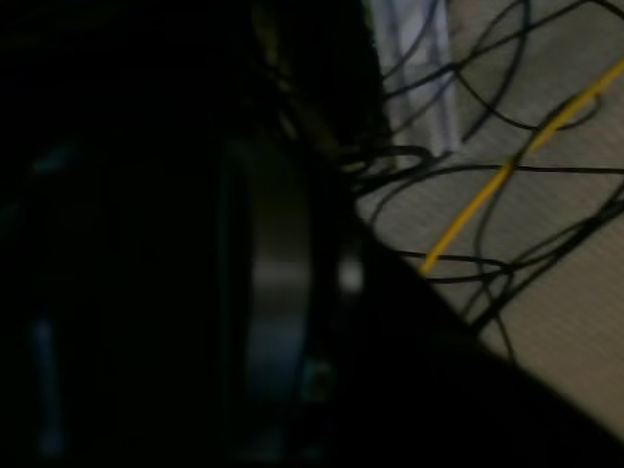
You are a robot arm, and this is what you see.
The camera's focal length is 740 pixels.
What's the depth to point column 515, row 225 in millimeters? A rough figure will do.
~874 millimetres
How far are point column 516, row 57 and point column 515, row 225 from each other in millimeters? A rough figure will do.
~201 millimetres
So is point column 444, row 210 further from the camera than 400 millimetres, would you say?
yep
